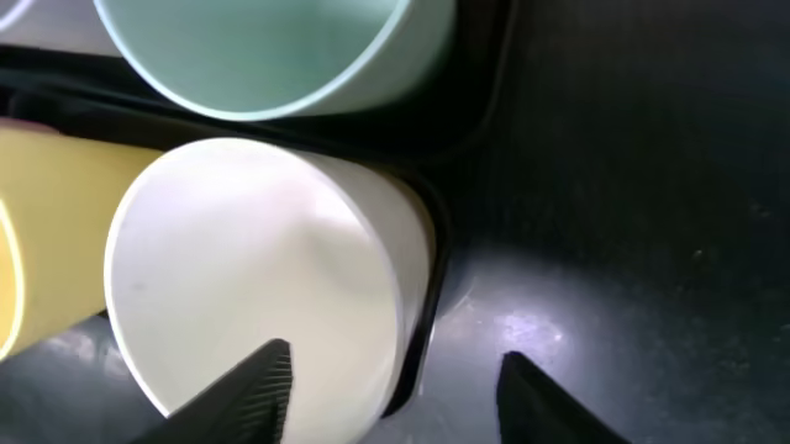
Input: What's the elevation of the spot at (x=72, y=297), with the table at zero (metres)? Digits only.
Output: 0.066
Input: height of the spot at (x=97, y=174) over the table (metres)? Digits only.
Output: 0.048
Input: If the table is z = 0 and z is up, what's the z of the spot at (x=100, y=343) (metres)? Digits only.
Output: 0.000
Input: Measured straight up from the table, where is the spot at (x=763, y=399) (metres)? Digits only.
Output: 0.000
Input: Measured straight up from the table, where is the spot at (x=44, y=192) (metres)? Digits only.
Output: 0.068
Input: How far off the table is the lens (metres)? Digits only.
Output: 0.147
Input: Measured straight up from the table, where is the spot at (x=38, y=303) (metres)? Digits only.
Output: 0.076
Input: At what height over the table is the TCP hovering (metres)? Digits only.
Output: 0.062
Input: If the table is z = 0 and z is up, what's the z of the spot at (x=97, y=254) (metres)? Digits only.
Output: 0.057
